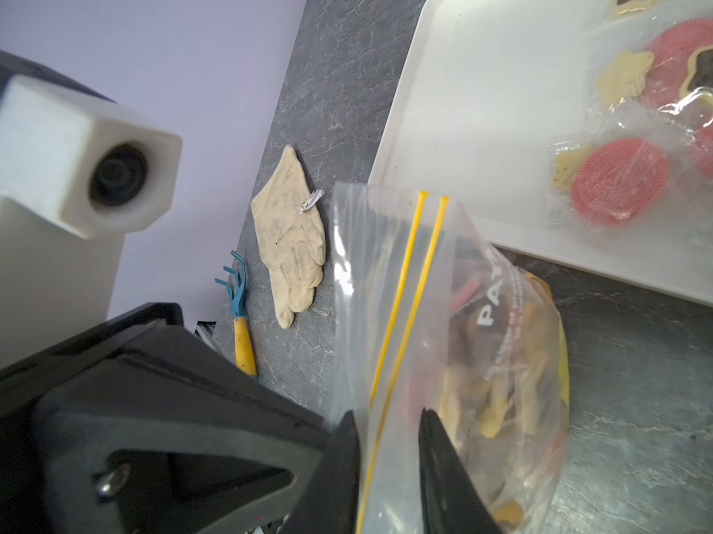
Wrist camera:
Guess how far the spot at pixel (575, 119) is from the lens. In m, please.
0.196 m
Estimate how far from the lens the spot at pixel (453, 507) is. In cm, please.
5.9 cm
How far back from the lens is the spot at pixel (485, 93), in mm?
251 mm
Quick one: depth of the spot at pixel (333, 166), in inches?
16.2 in
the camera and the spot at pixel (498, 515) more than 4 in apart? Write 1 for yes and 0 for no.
1
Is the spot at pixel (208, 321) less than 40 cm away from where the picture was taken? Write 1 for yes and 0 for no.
0
